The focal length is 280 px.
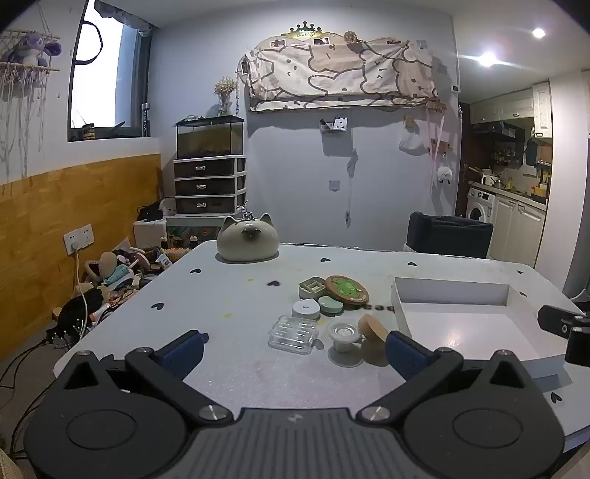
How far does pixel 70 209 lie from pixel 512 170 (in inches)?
153.90

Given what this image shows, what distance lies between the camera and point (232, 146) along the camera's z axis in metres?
1.169

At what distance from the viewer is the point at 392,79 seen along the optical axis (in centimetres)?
105.2

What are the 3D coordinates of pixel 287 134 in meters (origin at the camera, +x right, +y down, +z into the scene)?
(-0.037, -0.684, 1.284)

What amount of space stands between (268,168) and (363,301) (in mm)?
1058

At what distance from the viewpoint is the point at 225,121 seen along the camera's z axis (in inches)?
44.41

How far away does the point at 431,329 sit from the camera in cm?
45.6

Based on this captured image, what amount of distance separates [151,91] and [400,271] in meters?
1.673

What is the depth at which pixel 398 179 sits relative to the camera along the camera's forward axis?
1283mm

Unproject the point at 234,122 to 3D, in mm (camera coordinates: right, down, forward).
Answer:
(-288, -703, 1169)

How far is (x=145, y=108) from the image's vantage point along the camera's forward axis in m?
1.250

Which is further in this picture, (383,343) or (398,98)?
(398,98)

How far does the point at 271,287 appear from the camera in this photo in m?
0.610

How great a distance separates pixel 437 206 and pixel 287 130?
87.9 cm

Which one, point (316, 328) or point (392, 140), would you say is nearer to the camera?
point (316, 328)

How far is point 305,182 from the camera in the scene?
1.378 meters

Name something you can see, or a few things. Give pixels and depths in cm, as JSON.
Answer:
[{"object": "pale table", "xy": [229, 294], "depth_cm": 57.8}]

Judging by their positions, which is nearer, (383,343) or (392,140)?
(383,343)
